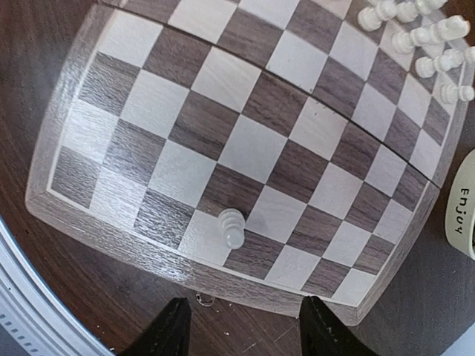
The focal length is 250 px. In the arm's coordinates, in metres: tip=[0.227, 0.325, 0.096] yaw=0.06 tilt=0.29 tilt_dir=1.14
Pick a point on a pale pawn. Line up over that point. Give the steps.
Pale pawn: pixel (372, 16)
Going straight down, the gripper lands at: (231, 248)
Gap right in the picture ~ 0.091 m
Gap up in the picture ~ 0.147 m
Picture right, in the arm's axes = (cos(yaw), sin(yaw)) = (cos(0.06), sin(0.06)) = (0.998, 0.060)
Picture up, in the arm's axes = (-sin(yaw), cos(yaw)) = (-0.060, 0.998)
Move = gap right * picture right + gap up * picture up = 0.091 * (0.998, 0.060) + 0.147 * (-0.060, 0.998) = (0.082, 0.152) m
New position = tip + move = (0.227, 0.325) + (0.082, 0.152) = (0.309, 0.477) m
Distance to move = sqrt(0.082**2 + 0.152**2) = 0.173 m
Lined up before the move (within 0.02 m)? 0.173 >= 0.02, so no
